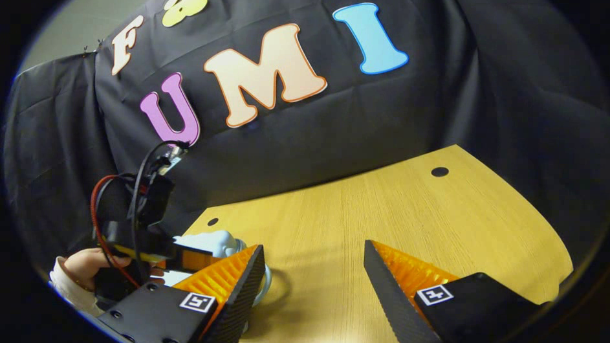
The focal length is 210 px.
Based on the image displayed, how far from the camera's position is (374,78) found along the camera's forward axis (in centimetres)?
59.0

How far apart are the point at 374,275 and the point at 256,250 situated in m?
0.088

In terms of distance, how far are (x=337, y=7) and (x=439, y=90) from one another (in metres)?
0.500

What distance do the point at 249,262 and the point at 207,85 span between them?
74.2cm

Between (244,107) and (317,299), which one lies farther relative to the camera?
(244,107)

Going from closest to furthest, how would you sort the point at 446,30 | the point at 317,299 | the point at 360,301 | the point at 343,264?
the point at 360,301 → the point at 317,299 → the point at 343,264 → the point at 446,30

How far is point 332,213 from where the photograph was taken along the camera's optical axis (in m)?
0.600

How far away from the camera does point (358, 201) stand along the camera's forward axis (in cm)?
61.0

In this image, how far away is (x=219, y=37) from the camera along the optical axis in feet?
1.860

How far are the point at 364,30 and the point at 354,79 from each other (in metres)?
0.217

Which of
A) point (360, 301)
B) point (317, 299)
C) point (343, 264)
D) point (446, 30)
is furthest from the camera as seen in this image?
point (446, 30)

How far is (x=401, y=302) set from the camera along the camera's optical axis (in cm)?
7.1

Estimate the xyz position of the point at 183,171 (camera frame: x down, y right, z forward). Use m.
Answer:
(0.006, -0.549, 0.822)

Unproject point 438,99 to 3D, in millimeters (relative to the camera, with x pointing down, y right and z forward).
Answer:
(-292, 487, 600)

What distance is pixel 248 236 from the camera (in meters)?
0.636

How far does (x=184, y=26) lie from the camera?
21.24 inches

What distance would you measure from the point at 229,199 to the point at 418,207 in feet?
2.490

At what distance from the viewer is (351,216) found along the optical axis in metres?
0.558

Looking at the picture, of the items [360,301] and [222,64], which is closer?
[360,301]

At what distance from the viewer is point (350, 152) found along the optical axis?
28.52 inches

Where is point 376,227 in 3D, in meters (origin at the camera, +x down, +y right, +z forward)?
(0.160, 0.177, 0.478)

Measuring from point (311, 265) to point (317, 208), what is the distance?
0.247 meters
